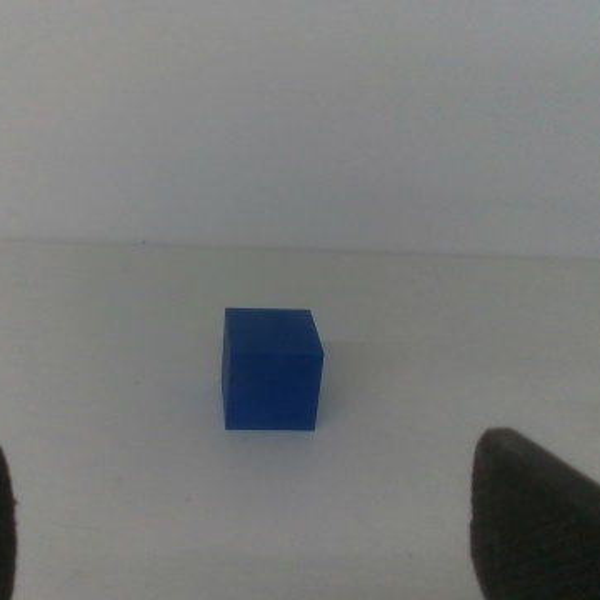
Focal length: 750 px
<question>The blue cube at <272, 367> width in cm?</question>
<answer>5.2</answer>
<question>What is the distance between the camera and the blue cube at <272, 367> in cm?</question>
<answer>39.0</answer>
